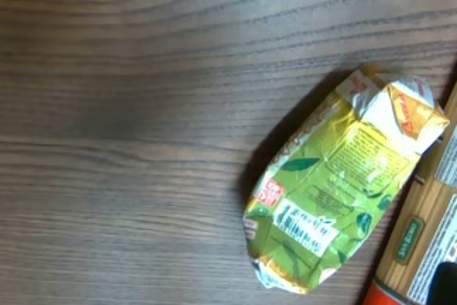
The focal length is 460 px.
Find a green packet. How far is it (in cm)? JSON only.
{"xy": [339, 171], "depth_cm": 24.4}
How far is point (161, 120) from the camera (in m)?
0.283
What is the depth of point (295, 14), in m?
0.263
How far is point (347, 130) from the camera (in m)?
0.236
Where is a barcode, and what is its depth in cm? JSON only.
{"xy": [311, 230], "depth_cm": 26.2}
